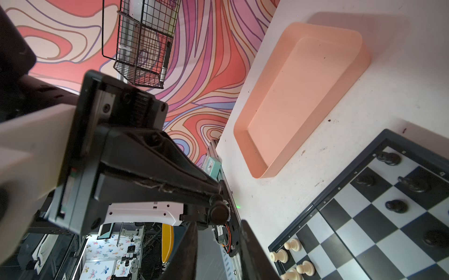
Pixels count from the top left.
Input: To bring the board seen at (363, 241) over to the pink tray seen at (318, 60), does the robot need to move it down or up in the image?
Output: Up.
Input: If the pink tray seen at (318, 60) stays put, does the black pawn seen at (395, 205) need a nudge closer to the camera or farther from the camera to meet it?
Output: Farther.
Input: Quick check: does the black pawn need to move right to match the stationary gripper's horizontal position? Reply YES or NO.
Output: NO.
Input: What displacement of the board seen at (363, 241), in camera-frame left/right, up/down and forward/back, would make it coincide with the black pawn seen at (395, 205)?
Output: Right by 13 mm, up by 45 mm, back by 19 mm.
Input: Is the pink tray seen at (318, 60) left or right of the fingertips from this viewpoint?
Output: Right.
